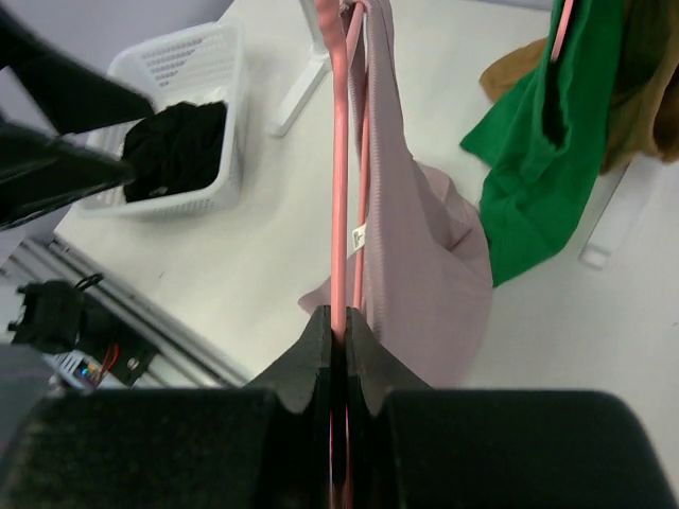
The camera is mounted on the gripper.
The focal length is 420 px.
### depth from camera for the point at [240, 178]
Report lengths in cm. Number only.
66.7

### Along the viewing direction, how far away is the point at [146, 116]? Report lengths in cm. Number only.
30.9

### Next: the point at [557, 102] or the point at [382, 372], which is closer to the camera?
point at [382, 372]

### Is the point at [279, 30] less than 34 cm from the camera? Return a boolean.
False

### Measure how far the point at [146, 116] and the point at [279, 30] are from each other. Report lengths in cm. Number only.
60.5

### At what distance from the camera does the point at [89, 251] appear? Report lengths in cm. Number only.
72.2

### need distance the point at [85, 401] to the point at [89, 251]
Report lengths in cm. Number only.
81.0

